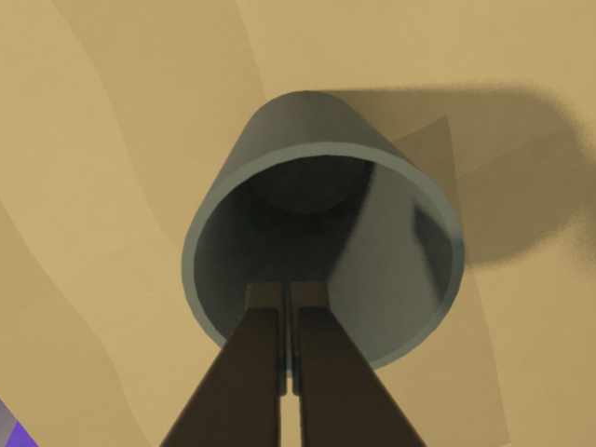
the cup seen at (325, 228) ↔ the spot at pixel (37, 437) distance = 180 millimetres.
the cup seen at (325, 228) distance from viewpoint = 210 millimetres.
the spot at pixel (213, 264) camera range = 160 millimetres.
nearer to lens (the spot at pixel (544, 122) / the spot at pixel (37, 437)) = The spot at pixel (544, 122).
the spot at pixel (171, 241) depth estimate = 226 millimetres.
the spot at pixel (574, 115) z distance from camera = 209 millimetres.
